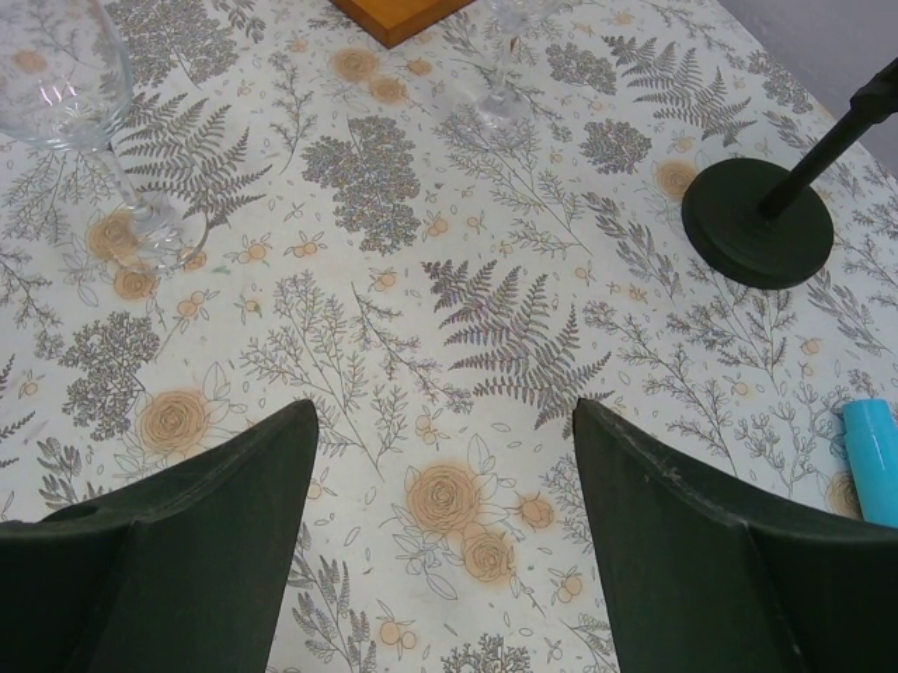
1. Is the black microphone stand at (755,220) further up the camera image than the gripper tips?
Yes.
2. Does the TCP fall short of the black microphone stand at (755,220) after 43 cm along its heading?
No.
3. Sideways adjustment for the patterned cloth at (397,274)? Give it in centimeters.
3.6 cm left.
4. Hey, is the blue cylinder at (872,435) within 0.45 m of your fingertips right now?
Yes.
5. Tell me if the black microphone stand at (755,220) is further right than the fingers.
Yes.
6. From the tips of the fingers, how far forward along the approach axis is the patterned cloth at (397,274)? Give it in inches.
Around 8.1 in.
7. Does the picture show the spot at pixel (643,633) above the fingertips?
No.
